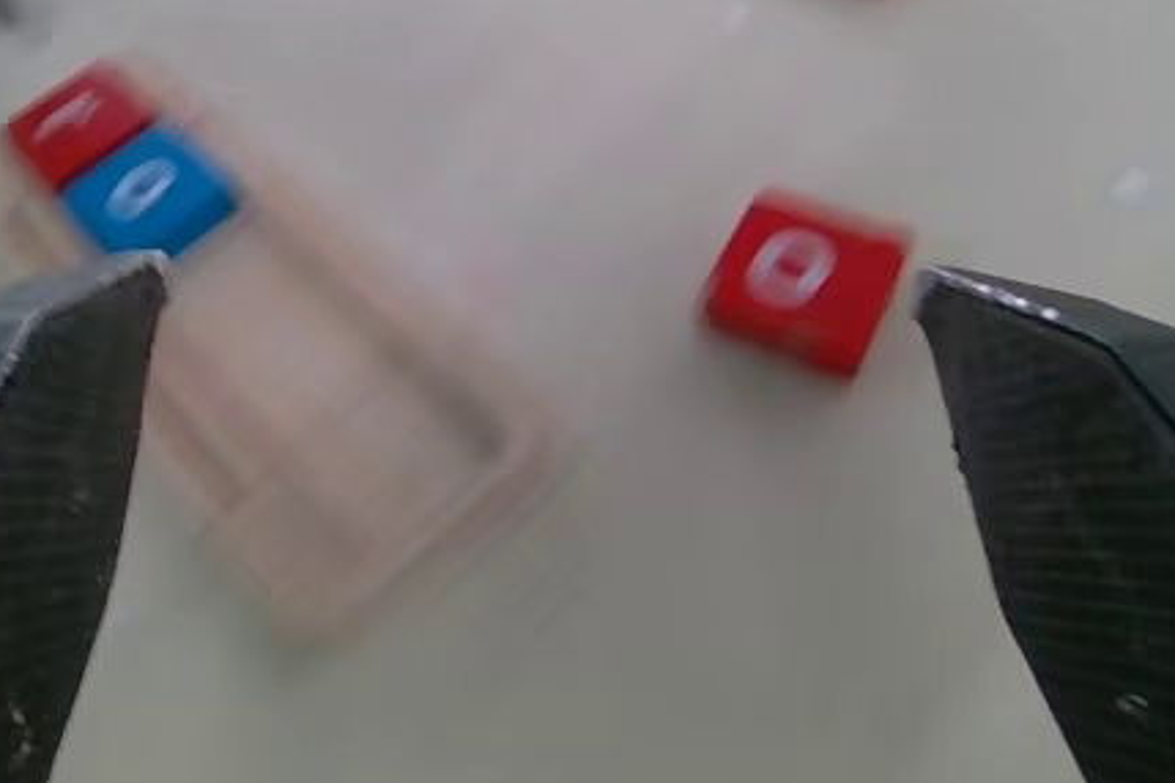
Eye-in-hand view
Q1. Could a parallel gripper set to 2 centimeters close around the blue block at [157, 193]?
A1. No

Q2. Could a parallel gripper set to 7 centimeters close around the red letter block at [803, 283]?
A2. Yes

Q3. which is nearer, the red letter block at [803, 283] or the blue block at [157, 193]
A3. The red letter block is closer to the camera.

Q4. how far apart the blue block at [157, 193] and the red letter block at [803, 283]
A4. roughly 0.145 meters

